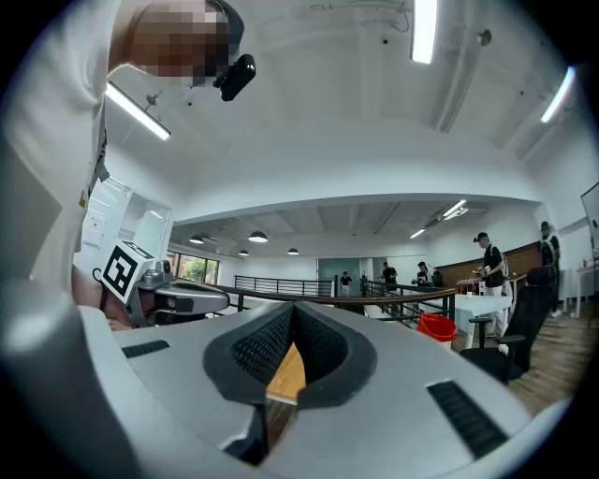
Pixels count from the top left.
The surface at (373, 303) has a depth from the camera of one hundred twenty-nine centimetres.
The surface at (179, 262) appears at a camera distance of five hundred sixty-five centimetres.
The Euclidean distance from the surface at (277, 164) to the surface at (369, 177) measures one hundred forty centimetres.
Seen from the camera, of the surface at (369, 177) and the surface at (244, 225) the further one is the surface at (244, 225).
